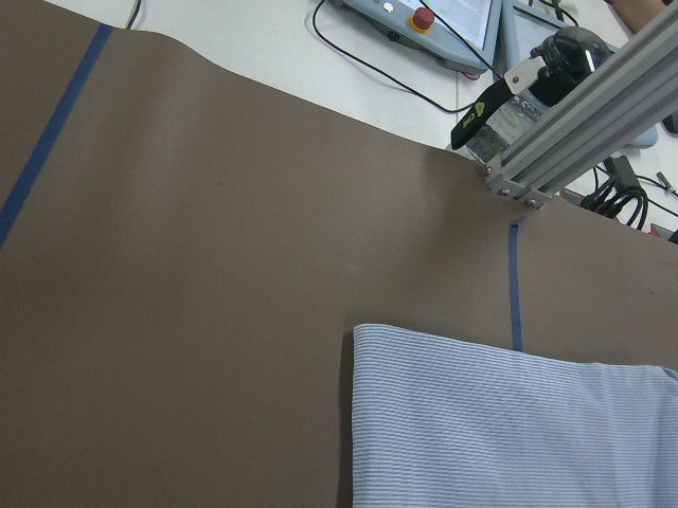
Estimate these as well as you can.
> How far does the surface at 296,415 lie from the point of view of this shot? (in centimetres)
Around 32.9 cm.
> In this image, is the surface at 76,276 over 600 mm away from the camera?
No.
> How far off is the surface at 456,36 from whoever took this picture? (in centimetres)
About 71.0 cm from the camera.
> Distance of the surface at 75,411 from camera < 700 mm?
Yes.
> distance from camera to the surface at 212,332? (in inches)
Approximately 13.0 in.
